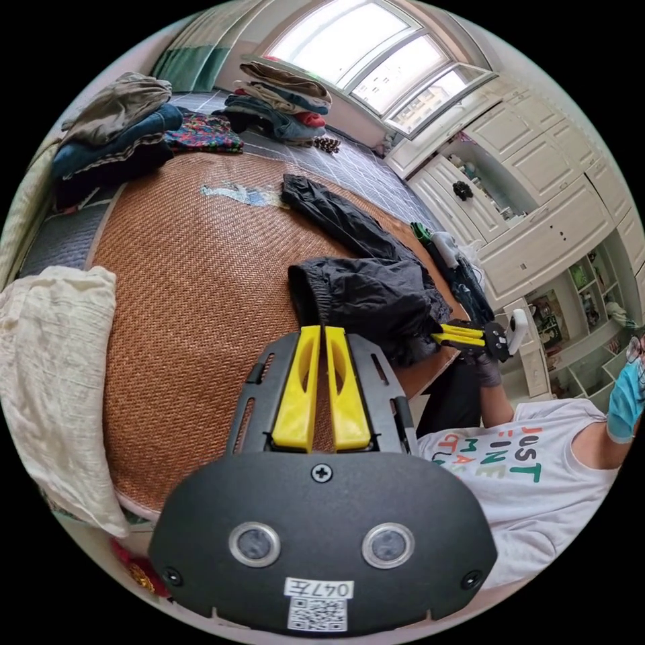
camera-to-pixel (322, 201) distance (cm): 39.2
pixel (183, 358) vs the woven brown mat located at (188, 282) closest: pixel (183, 358)
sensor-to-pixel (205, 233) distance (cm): 22.0
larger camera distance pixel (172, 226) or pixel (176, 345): pixel (172, 226)
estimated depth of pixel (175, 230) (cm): 19.5
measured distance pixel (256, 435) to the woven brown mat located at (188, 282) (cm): 20.6
